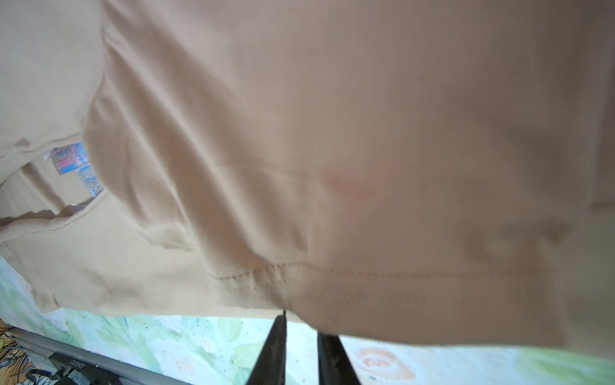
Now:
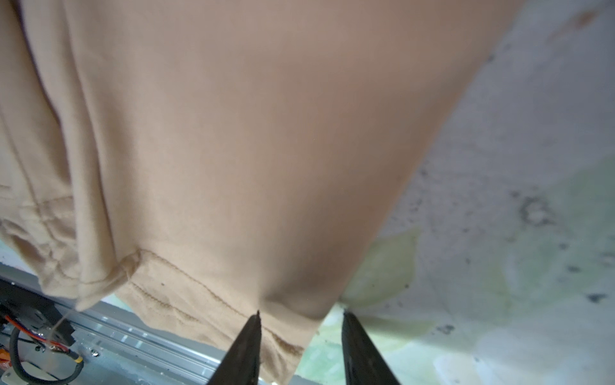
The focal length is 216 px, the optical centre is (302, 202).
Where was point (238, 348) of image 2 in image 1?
on the gripper
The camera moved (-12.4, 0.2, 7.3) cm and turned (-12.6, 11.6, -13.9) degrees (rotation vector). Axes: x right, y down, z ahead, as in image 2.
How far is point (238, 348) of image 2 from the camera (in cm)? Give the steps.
Match in image 1: it moves with the camera, so can't triangulate
Depth by eye ≈ 7.1 cm
